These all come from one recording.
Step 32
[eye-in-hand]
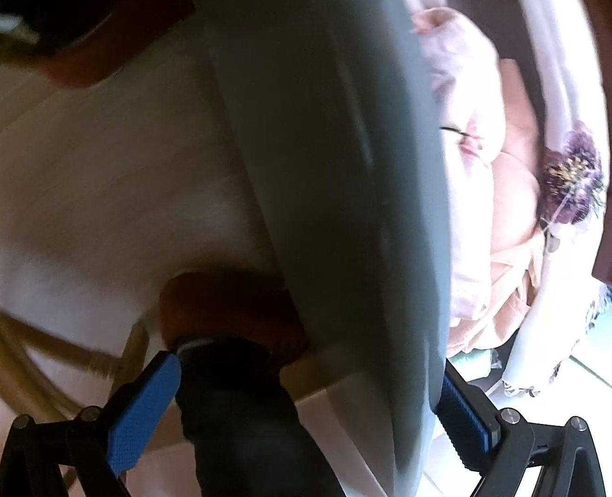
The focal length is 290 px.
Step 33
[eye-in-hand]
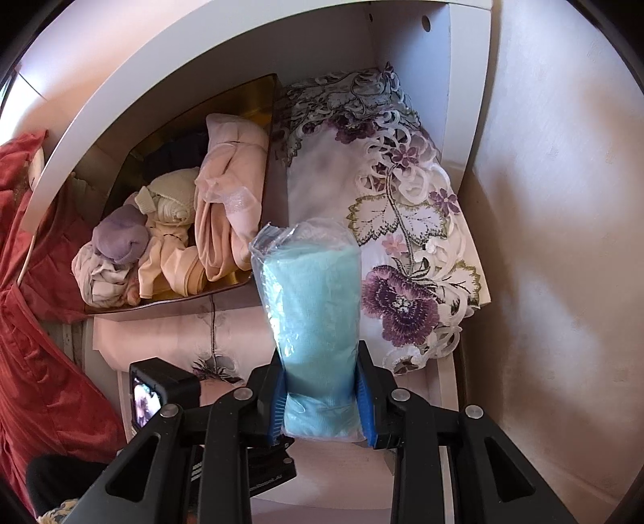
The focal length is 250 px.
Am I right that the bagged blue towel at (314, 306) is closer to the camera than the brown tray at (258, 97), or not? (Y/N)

Y

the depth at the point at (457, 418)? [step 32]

It's about 7.2 cm away.

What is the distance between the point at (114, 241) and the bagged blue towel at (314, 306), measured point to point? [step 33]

approx 21.8 cm

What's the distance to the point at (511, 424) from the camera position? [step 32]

Roughly 5.5 cm.

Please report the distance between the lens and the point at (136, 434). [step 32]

It's roughly 6.3 cm from the lens.

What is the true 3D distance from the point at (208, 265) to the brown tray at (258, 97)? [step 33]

I'd say 26.1 cm.

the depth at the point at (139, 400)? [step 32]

I'd say 6.9 cm.

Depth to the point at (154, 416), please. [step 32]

7.7 cm.

